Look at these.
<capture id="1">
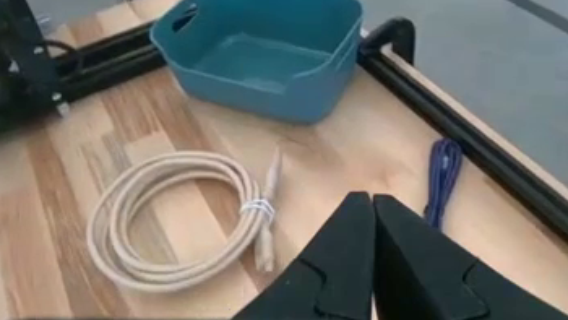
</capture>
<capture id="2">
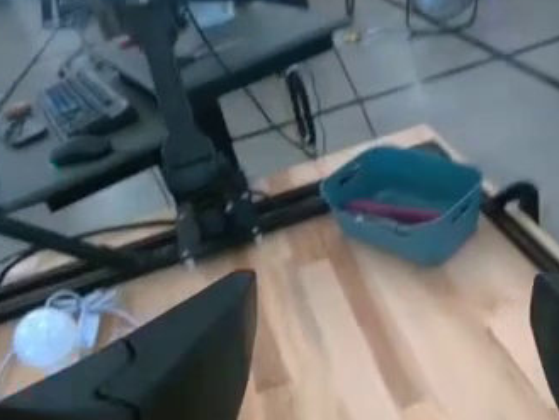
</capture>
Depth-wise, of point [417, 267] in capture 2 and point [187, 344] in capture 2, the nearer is point [187, 344] in capture 2.
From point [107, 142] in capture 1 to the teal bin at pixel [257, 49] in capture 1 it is 198 mm.
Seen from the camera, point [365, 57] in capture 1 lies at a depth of 585 mm.
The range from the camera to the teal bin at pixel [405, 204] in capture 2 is 800 mm.
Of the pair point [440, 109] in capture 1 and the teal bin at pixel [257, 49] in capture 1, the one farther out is the teal bin at pixel [257, 49] in capture 1.
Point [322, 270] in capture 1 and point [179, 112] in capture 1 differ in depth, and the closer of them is point [322, 270] in capture 1.
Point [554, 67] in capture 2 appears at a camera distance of 3092 mm.
